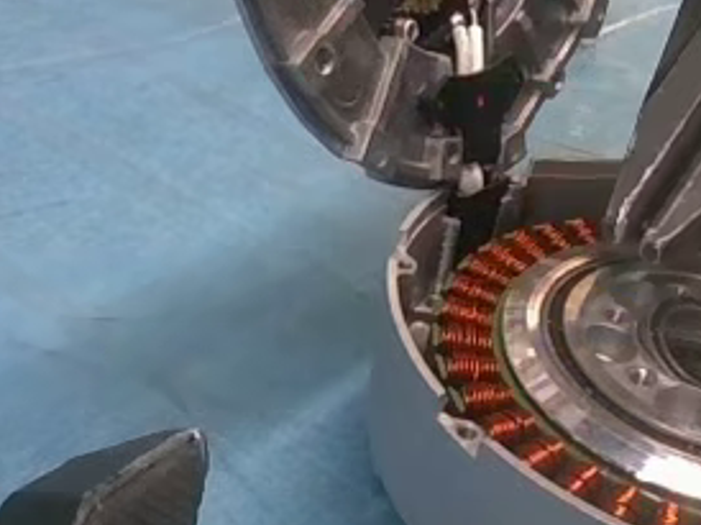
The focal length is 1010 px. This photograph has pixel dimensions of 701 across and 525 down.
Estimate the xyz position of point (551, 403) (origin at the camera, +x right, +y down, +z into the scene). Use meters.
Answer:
(0.026, 0.018, 0.128)

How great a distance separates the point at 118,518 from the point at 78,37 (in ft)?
0.696

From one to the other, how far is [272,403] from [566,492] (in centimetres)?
6.7

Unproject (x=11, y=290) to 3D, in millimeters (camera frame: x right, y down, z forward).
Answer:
(-59, 5, 183)

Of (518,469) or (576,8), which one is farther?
(576,8)

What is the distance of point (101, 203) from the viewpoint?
210mm

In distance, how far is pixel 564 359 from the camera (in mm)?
136

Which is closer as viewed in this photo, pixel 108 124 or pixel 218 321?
pixel 218 321

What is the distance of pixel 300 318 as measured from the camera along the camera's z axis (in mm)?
186

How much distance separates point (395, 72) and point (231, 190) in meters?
0.086

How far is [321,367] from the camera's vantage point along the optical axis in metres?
0.176

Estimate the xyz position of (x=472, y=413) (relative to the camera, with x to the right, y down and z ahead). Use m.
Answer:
(0.015, 0.019, 0.127)

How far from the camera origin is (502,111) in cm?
16.0

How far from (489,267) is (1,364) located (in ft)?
0.264

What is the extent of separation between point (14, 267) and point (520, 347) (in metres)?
0.099

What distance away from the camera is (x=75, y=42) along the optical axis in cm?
26.9

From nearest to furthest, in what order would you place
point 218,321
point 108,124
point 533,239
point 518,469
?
point 518,469 < point 533,239 < point 218,321 < point 108,124

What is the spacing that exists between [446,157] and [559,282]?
0.99 inches

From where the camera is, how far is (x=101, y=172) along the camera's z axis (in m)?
0.220

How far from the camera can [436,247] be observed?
0.512 ft

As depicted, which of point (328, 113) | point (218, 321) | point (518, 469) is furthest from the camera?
point (218, 321)

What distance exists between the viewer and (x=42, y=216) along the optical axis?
20.3 cm

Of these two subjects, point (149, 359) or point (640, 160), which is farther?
point (149, 359)
